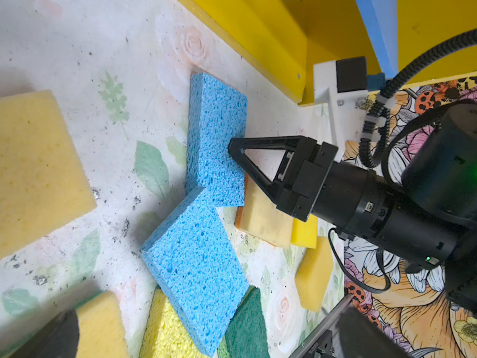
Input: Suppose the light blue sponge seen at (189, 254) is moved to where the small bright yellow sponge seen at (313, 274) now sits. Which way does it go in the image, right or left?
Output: Right.
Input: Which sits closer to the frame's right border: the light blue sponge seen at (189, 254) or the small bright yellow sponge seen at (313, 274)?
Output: The small bright yellow sponge.
